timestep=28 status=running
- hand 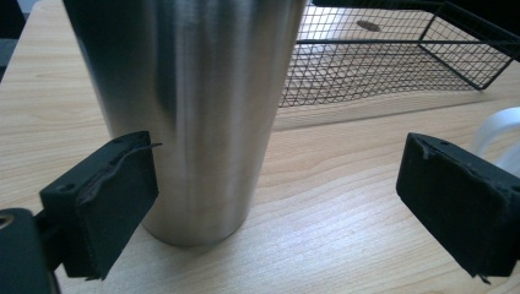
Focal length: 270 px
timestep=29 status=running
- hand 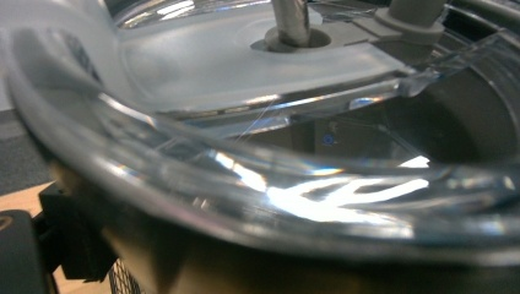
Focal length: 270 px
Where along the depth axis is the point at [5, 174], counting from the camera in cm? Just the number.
120.0
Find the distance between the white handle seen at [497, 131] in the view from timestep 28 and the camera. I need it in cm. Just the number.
20.7
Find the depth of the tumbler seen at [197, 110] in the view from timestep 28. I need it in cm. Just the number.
9.9
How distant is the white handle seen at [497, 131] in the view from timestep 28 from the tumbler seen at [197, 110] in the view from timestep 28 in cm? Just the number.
23.6
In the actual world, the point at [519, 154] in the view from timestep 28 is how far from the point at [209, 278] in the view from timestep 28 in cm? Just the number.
27.4
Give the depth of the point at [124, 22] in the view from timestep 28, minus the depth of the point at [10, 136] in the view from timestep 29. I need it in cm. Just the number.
-131.1
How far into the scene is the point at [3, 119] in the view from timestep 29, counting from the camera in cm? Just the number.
147.7
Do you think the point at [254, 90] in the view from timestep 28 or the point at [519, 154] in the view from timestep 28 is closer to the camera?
point at [254, 90] in the view from timestep 28
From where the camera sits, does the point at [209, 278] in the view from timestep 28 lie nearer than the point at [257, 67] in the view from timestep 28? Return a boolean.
false
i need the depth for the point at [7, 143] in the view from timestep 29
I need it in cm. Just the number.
134.5
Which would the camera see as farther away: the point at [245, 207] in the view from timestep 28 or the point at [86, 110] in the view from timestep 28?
point at [86, 110] in the view from timestep 28
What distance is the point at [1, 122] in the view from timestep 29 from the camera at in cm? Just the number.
146.1
